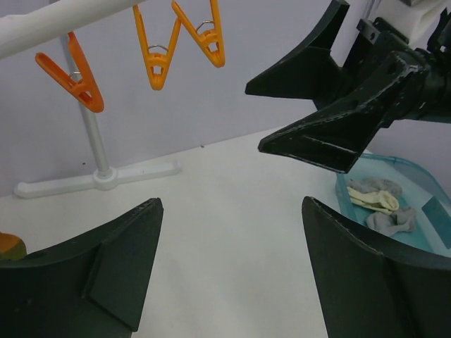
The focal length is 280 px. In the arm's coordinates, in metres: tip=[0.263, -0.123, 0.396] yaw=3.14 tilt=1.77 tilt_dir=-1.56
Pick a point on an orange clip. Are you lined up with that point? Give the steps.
Orange clip: pixel (85, 91)
Going straight down, the gripper lands: below the image
Offset right in the image ≈ -0.120 m
Offset up in the image ≈ 0.108 m
Image right, in the arm's axes = (cos(yaw), sin(yaw)) = (cos(3.14), sin(3.14)) = (-1.000, 0.002)
Image up, in the arm's axes = (-sin(yaw), cos(yaw)) = (-0.002, -1.000)
Move = offset right · image right + offset up · image up = -0.120 · (-1.000, 0.002) + 0.108 · (-0.002, -1.000) = (0.120, -0.108) m
Target = tip + move = (0.263, -0.123) + (0.120, -0.108) = (0.383, -0.231) m
Length of the move = √(0.120² + (-0.108)²) = 0.161 m
Lined up (within 0.02 m)? 0.161 ≥ 0.02, so no
